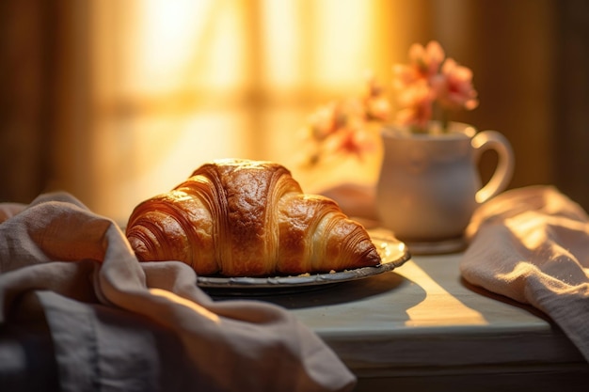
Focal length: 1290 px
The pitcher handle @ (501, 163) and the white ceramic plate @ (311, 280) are 0.328m apart.
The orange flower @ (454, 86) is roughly 0.038m across.
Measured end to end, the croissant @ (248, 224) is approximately 0.145m.
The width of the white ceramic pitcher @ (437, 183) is 0.107m.
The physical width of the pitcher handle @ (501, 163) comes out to 0.031m.
